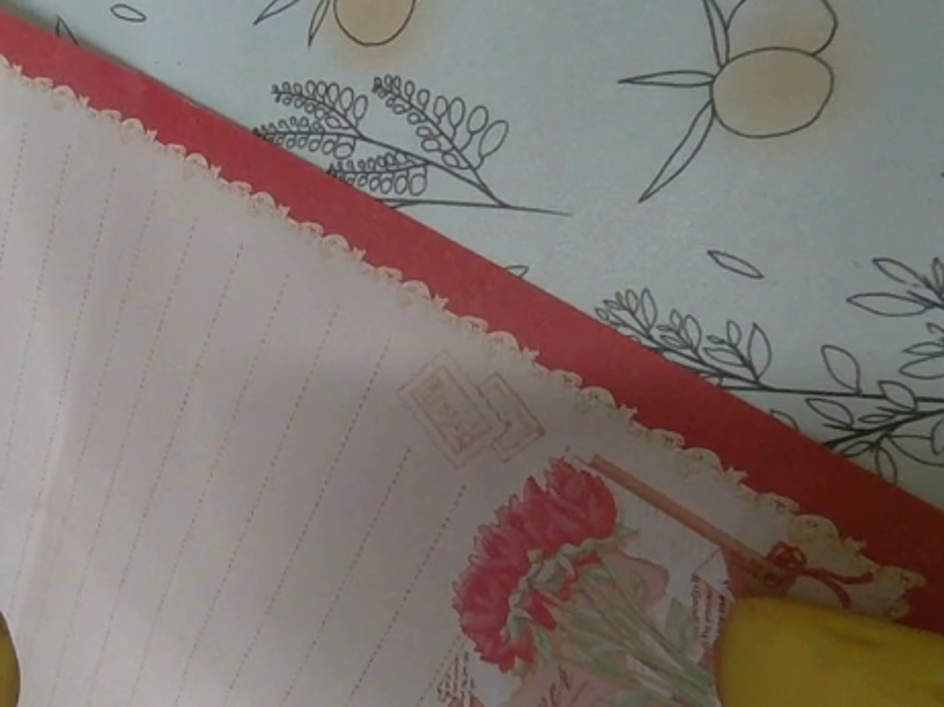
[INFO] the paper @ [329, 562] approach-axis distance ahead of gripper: 2.6cm
